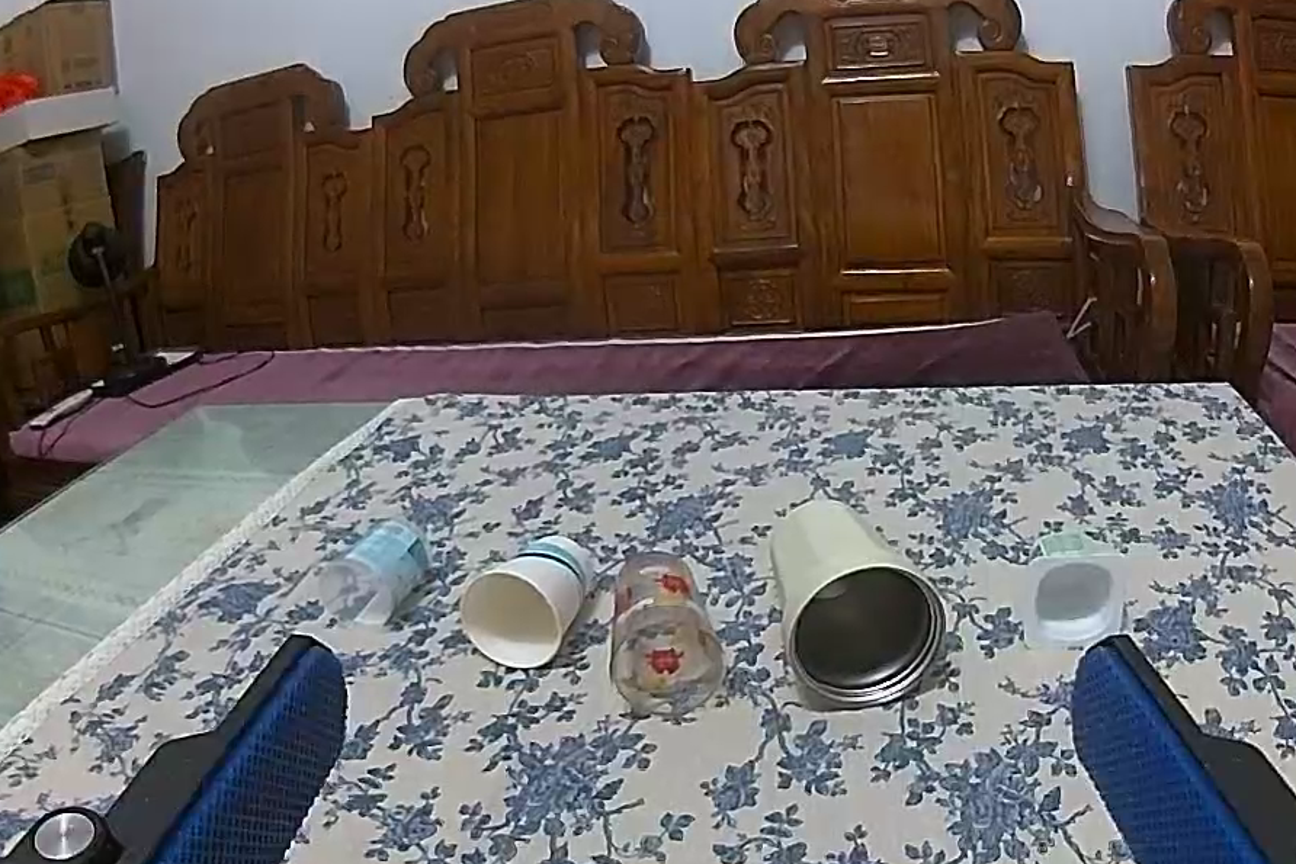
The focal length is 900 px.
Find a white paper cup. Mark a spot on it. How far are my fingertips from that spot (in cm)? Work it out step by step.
Where the fingertips would meet: pixel (716, 644), depth ~ 12.9 cm
White paper cup: pixel (515, 609), depth ~ 55.0 cm
Ahead = object depth - fingertip depth = 55.0 - 12.9 = 42.1 cm
Right of the fingertips ~ -12.4 cm
Down from the fingertips ~ 9.8 cm
Straight-line distance = sqrt(ahead**2 + right**2 + down**2) = sqrt(42.1**2 + (-12.4)**2 + 9.8**2) = 45.0 cm
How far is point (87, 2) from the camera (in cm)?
177.4
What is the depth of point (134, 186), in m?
1.990
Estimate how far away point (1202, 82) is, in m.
1.375
